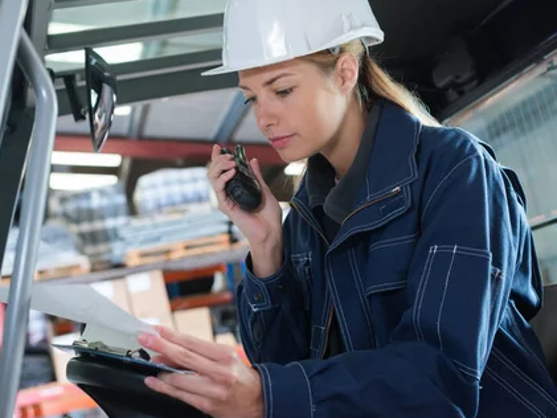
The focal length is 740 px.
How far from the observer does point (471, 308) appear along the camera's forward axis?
127cm

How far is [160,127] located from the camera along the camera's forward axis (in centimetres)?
737

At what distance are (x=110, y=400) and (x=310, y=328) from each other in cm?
75

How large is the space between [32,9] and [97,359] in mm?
698

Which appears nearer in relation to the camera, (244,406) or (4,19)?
(4,19)

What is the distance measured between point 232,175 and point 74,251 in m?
4.33

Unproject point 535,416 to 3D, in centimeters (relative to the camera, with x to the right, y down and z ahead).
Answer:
(49, 39, 141)

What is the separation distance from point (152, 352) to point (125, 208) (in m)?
5.23

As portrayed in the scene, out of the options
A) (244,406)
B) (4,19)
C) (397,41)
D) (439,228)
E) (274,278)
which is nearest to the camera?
(4,19)

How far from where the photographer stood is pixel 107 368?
1.13m

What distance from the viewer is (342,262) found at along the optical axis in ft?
5.11

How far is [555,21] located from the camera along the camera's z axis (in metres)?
2.03

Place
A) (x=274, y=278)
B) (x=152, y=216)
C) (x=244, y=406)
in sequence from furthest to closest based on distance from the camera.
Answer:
(x=152, y=216), (x=274, y=278), (x=244, y=406)

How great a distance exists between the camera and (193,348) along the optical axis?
1078 millimetres

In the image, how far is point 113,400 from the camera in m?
1.18

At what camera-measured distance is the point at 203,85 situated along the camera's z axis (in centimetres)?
259

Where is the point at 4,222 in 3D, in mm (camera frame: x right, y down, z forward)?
(-492, 25, 1332)

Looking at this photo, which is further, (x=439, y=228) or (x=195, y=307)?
(x=195, y=307)

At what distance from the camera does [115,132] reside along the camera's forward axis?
7.46m

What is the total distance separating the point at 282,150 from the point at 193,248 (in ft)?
14.3

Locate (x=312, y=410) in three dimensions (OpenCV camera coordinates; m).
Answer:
(0.06, 0.33, 1.19)

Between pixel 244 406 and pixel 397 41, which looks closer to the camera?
pixel 244 406

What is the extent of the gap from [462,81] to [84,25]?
172 cm
